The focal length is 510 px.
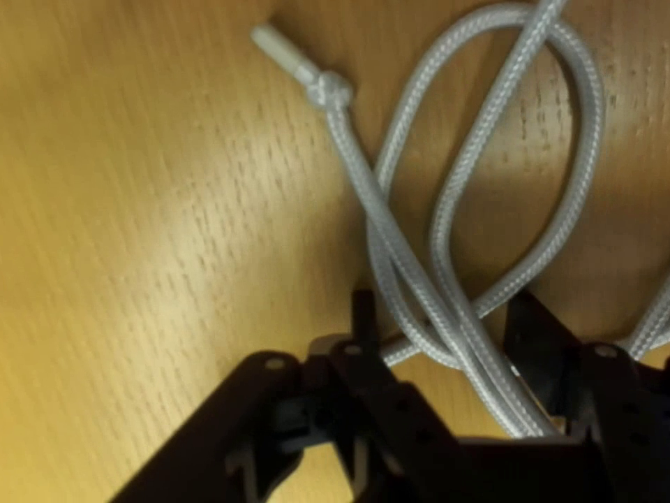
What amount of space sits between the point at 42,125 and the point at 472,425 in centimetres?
16.8

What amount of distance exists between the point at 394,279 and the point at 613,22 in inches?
3.64

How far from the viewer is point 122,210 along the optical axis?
160 mm

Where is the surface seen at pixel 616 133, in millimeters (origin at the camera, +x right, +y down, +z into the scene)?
(81, -34, 145)

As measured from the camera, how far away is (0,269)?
168 mm

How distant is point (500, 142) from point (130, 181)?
0.110m

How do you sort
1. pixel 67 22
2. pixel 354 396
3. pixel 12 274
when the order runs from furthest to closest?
1. pixel 12 274
2. pixel 67 22
3. pixel 354 396

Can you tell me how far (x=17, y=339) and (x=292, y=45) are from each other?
13.4 centimetres

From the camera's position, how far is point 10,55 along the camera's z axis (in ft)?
0.480

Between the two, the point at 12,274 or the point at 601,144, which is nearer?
the point at 601,144

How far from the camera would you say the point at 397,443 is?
0.085 meters

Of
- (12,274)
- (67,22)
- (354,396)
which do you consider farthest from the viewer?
(12,274)

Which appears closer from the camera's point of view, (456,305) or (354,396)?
(354,396)

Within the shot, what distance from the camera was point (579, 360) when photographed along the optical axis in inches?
4.69

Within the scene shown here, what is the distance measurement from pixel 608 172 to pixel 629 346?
0.189 feet

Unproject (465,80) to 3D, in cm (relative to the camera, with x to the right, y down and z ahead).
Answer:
(3.7, -4.8, 14.2)

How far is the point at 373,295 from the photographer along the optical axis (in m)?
0.160

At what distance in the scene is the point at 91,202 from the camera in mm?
159

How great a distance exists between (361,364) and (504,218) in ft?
0.223

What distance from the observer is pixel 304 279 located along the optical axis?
0.164 meters

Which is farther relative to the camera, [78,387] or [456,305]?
[78,387]

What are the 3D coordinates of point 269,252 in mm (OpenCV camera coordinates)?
(-20, 0, 161)

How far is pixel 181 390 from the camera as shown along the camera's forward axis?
0.180 m
